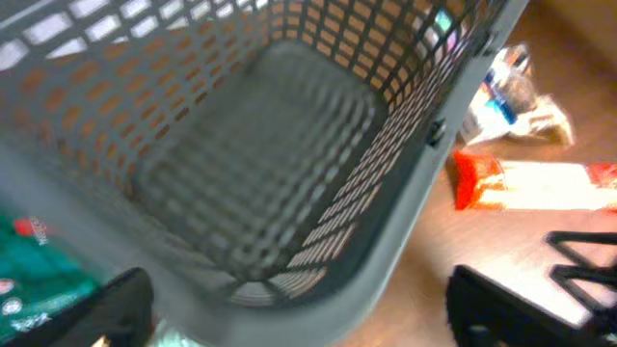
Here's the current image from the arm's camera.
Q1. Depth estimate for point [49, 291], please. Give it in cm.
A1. 31.8 centimetres

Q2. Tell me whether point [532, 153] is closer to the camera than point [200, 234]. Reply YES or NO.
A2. NO

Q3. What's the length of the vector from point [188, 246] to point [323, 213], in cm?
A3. 17.2 centimetres

